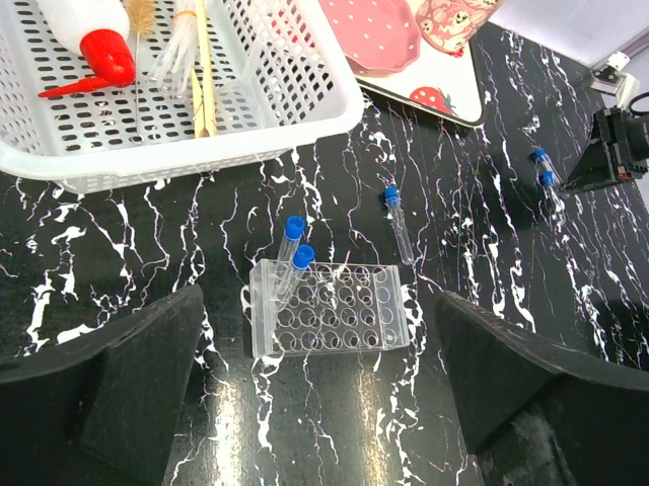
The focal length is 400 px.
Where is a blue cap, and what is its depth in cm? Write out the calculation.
Position in the image: (294, 228)
Opposite edges: (291, 240), (297, 216)
Size in the image = sqrt((297 - 291)^2 + (240 - 216)^2) = 25 px
Physical size: about 1.8 cm
Distance = focal length * physical size / size in the image = 400 * 1.8 / 25 = 28.8 cm
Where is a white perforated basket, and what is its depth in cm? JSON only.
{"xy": [287, 88], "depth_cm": 37.5}
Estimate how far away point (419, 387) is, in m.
0.379
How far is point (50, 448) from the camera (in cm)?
6.6
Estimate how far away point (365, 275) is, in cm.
39.5
